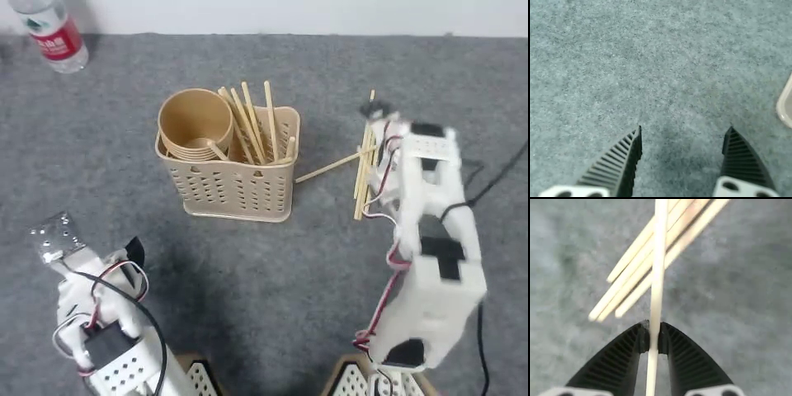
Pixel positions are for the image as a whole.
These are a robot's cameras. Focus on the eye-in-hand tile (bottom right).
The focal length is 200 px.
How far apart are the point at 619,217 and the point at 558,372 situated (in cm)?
14.0

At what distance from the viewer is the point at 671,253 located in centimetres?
13.8

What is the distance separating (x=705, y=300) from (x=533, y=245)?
0.415ft

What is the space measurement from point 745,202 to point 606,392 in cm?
13.3

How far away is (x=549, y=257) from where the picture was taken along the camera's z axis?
141 mm

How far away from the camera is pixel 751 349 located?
0.588 ft

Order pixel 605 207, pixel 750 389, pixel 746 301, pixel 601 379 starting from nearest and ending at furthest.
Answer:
pixel 601 379 < pixel 605 207 < pixel 746 301 < pixel 750 389

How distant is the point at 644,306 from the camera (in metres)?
0.158

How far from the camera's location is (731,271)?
0.149 metres

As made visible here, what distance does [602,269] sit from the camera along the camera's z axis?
0.476 ft

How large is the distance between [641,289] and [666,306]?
0.025 meters

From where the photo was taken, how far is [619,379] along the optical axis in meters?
0.087

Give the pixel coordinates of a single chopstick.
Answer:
(659, 254)

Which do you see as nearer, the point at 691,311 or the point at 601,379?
the point at 601,379

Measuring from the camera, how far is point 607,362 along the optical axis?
94 mm

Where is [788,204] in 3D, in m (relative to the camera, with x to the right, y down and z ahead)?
(0.084, -0.061, 0.132)

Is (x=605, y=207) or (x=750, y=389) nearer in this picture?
(x=605, y=207)

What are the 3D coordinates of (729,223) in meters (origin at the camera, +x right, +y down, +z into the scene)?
(0.045, -0.049, 0.135)
